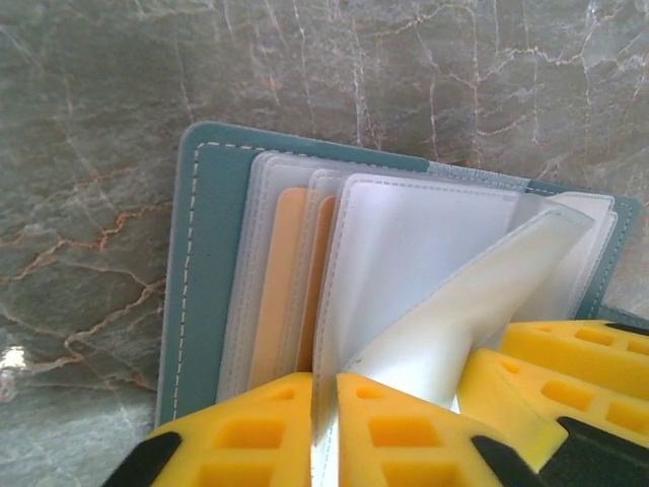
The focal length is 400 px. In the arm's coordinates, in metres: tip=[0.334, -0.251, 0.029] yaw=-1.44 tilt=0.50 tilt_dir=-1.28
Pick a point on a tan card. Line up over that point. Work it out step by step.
Tan card: pixel (285, 240)
Going straight down, the gripper lands at: (296, 355)
Gap right in the picture ≈ -0.004 m
Gap up in the picture ≈ 0.036 m
Picture right, in the arm's axes = (cos(yaw), sin(yaw)) = (cos(-1.44), sin(-1.44)) = (0.130, -0.991)
Picture up, in the arm's axes = (-sin(yaw), cos(yaw)) = (0.991, 0.130)
Move = gap right · picture right + gap up · picture up = -0.004 · (0.130, -0.991) + 0.036 · (0.991, 0.130) = (0.035, 0.009) m
Target = tip + move = (0.334, -0.251) + (0.035, 0.009) = (0.369, -0.242) m
Distance to move = √(0.035² + 0.009²) = 0.036 m
Already lined up (within 0.02 m)? 0.036 ≥ 0.02, so no
